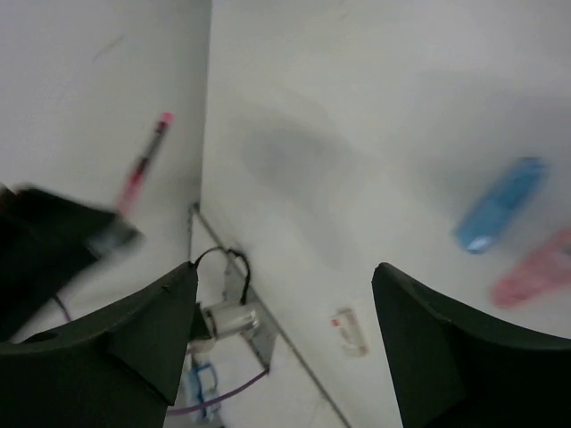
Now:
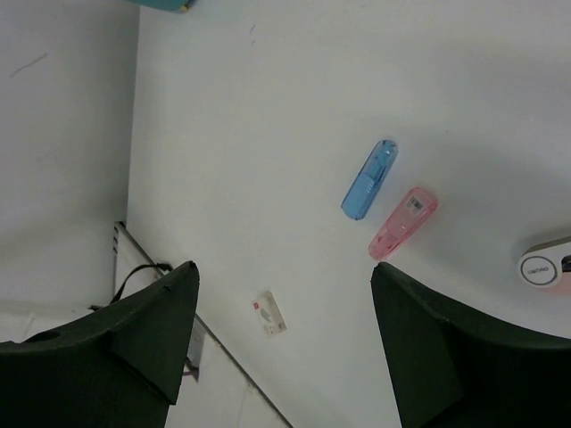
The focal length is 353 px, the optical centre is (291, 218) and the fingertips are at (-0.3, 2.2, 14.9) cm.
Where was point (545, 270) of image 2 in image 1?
out of view
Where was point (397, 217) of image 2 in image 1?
[537, 263]
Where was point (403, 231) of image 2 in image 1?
[542, 282]
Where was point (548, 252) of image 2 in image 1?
out of view
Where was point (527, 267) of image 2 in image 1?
out of view
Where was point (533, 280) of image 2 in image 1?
out of view
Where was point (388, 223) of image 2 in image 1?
[523, 267]
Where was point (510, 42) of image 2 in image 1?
out of view
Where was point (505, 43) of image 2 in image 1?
out of view
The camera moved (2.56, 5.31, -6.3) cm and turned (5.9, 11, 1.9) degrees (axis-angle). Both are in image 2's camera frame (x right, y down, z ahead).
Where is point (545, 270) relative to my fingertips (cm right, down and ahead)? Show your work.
In image 1: out of view, so can't triangulate
Estimated depth ≈ 23.5 cm
Right of the camera ≈ 17.2 cm
Down from the camera ≈ 3.5 cm
Offset = (right, down, depth) − fingertips = (17.2, 3.5, 23.5) − (-0.3, 2.2, 14.9) = (17.5, 1.3, 8.6) cm
Would closing now pinch that exact spot? no
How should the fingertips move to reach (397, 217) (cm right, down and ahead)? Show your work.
In image 1: (537, 263)
Lens distortion: small
Without the rotation = (537, 263) rotated by (-5.9, -11, -1.9) degrees = (452, 287)
Disparity in y = 287 − 217 = 70 px
Pixels from centre = 287 − 218 = 69 px
Depth = (focal length × move down − pixels from centre × move ahead) ÷ disparity = (353 × 5.31 − 69 × (-6.3)) ÷ 70 = (1874.43 − (-434.7)) ÷ 70 = 2309.13 ÷ 70 = 33.0 cm
Right of the camera = (x − centre x) × depth ÷ focal length = (397 − 291) × 33.0 ÷ 353 = 9.9 cm
Down from the camera = (y − centre y) × depth ÷ focal length = (217 − 218) × 33.0 ÷ 353 = -0.1 cm
Offset = (right, down, depth) − fingertips = (9.9, -0.1, 33.0) − (-0.3, 2.2, 14.9) = (10.2, -2.3, 18.1) cm
Would closing now pinch that exact spot? no
